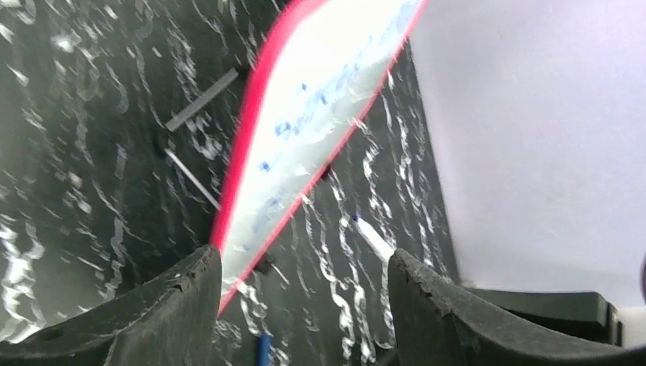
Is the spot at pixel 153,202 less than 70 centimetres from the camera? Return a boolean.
True
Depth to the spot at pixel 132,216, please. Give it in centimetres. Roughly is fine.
36
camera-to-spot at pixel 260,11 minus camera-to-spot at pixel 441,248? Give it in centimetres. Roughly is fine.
-28
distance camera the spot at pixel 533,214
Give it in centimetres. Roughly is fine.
78
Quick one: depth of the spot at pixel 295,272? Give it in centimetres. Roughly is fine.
50
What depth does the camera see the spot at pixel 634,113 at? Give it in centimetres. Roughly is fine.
68
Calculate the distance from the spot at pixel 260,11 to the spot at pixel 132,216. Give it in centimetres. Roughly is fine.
30
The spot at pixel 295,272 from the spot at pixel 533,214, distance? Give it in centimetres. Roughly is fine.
50
